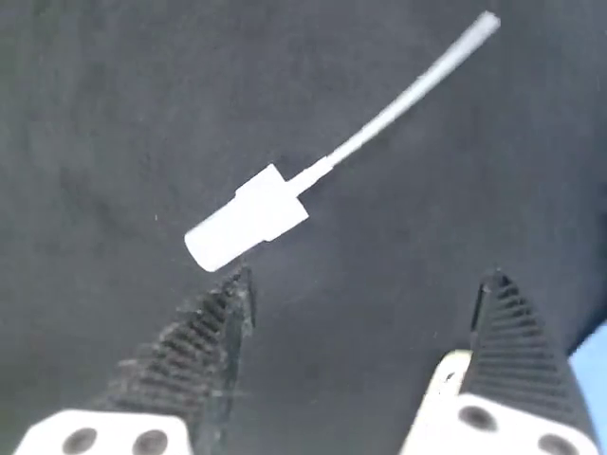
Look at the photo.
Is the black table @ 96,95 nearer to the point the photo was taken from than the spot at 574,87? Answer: yes
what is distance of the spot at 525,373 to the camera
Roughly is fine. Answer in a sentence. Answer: It's 82 millimetres away.
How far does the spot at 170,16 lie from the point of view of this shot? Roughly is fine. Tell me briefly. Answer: Around 135 millimetres.
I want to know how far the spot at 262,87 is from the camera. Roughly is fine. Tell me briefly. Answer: Maybe 149 millimetres.
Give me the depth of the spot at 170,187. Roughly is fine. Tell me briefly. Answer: Looks like 152 millimetres.
